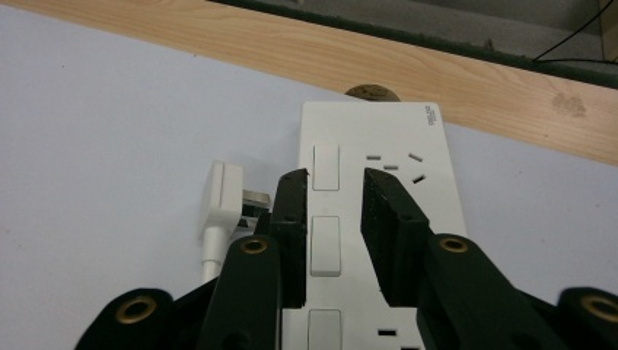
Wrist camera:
1. Compared with pixel (121, 130), is pixel (41, 19) closer to the camera? Return a boolean.
False
2. Compared with pixel (518, 155), is pixel (306, 29) closer to the camera? Return a boolean.
False
3. Compared with pixel (29, 321), is pixel (529, 32) closer to the camera? Return a boolean.
False
4. Report the depth value at pixel (149, 298). A rough figure will do.
0.06m.
5. Distance, pixel (306, 29) to pixel (121, 130)? A rough figure will do.
0.19m.
